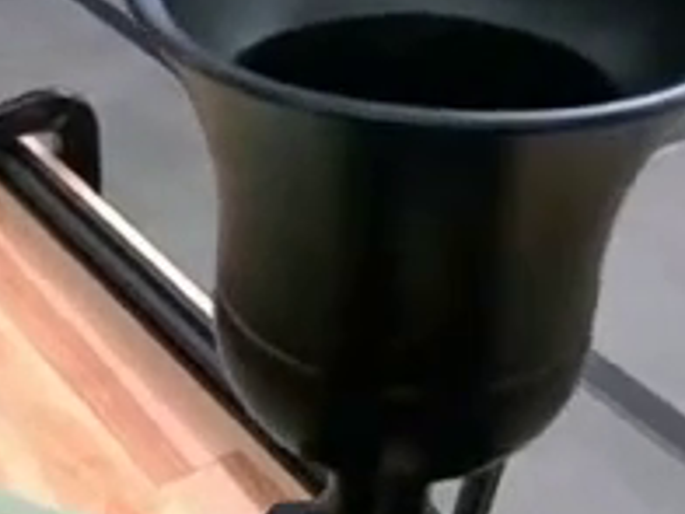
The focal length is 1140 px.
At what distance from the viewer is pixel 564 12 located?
0.091 metres

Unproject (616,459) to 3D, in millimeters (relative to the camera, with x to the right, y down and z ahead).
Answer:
(420, 314, 1765)

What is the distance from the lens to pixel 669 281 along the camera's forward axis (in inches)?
85.37

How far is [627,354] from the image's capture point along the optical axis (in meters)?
1.979

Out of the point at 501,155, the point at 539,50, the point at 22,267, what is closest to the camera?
the point at 501,155

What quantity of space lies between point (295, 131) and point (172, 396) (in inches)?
18.43

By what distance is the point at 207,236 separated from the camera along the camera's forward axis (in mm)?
2088

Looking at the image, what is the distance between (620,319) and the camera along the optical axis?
2.060 m

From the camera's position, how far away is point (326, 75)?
0.092 m

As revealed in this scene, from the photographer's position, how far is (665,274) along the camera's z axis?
218.9 centimetres

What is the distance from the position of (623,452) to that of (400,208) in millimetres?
1791

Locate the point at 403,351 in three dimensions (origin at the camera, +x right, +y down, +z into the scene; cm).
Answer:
(0.4, 0.6, 7.6)

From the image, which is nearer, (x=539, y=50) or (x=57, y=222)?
(x=539, y=50)

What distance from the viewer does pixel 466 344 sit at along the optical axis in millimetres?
76

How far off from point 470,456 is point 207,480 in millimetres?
417

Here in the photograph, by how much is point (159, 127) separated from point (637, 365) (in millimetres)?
1074

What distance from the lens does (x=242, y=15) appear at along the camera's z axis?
0.088m

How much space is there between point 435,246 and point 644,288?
214.8 cm

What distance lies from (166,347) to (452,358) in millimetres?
486

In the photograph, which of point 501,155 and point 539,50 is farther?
point 539,50

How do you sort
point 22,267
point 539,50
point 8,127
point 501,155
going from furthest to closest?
1. point 8,127
2. point 22,267
3. point 539,50
4. point 501,155

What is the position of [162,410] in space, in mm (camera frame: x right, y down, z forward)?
(-83, 71, 518)

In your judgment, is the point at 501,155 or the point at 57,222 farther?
the point at 57,222
